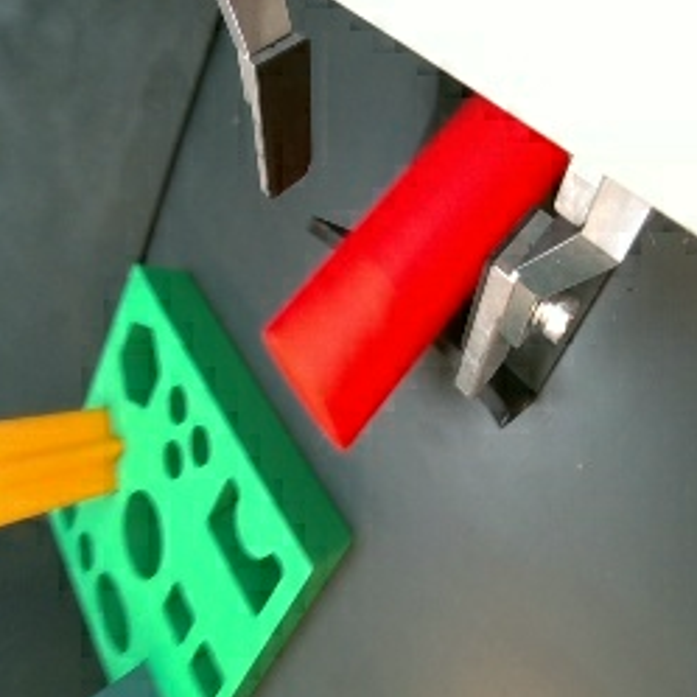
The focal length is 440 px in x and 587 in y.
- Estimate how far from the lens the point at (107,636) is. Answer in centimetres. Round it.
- It's roughly 37 cm from the lens.
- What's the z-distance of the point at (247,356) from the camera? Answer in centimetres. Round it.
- 35 cm.
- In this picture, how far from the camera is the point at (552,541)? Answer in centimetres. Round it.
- Roughly 24 cm.
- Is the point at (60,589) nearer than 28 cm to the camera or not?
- nope
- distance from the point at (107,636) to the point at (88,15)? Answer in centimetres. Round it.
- roughly 39 cm
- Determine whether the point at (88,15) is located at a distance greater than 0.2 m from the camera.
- yep
